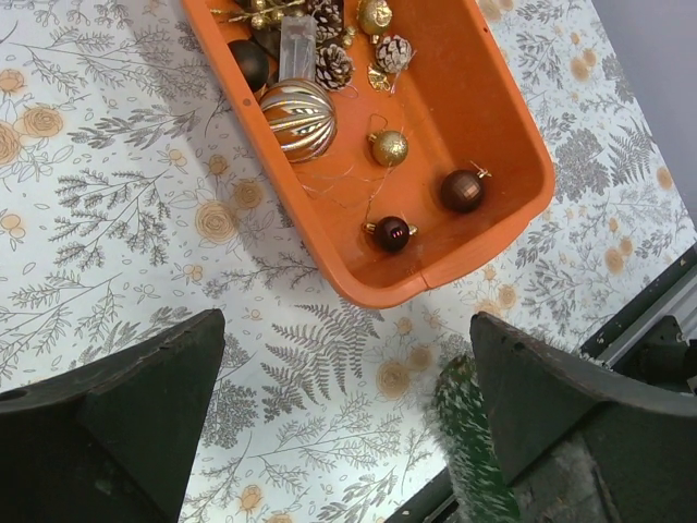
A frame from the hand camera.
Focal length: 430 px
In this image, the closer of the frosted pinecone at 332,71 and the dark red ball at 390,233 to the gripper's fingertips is the dark red ball.
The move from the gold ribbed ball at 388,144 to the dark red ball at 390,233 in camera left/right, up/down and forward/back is 0.1 centimetres to the right, 9.4 centimetres down and 1.4 centimetres back.
